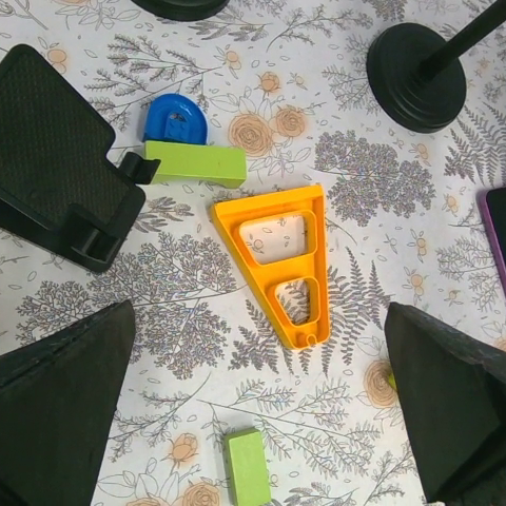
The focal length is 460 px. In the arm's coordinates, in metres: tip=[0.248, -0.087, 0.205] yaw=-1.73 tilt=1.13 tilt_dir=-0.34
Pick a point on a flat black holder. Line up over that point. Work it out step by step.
Flat black holder: pixel (37, 158)
Spot straight below the gripper: (164, 338)
Offset right in the image ≈ -0.082 m
Offset up in the image ≈ 0.081 m
Image right, in the arm's axes = (cos(yaw), sin(yaw)) = (cos(-1.73), sin(-1.73)) = (-0.159, -0.987)
Image up, in the arm's axes = (-sin(yaw), cos(yaw)) = (0.987, -0.159)
Move = offset right × image right + offset up × image up = -0.082 × (-0.159, -0.987) + 0.081 × (0.987, -0.159) = (0.093, 0.068) m
Goal = tip + move = (0.248, -0.087) + (0.093, 0.068) = (0.341, -0.019) m
Distance to move = √(0.093² + 0.068²) = 0.115 m
Already lined up (within 0.02 m)? 0.115 ≥ 0.02, so no
